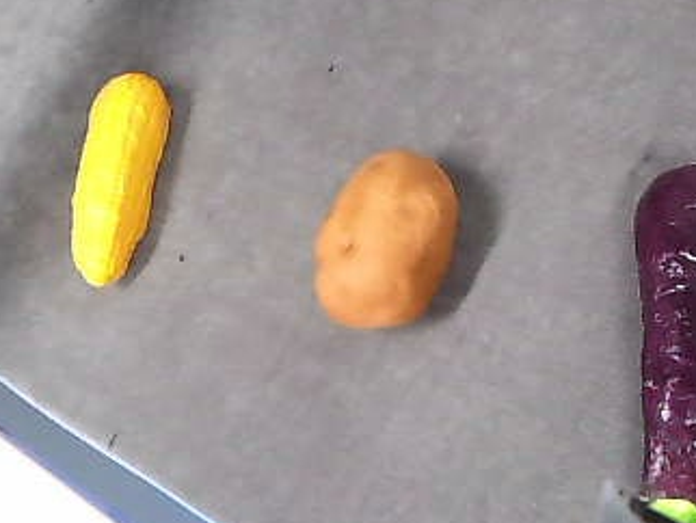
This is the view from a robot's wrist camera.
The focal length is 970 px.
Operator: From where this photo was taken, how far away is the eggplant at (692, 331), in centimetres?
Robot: The camera sees the eggplant at (692, 331) at a depth of 39.9 cm.
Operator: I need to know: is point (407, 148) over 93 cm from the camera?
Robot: nope
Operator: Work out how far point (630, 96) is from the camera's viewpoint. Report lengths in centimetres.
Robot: Looking through the camera, point (630, 96) is about 49.2 cm away.
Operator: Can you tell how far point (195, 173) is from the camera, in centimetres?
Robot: From where the picture was taken, point (195, 173) is about 58.5 cm away.
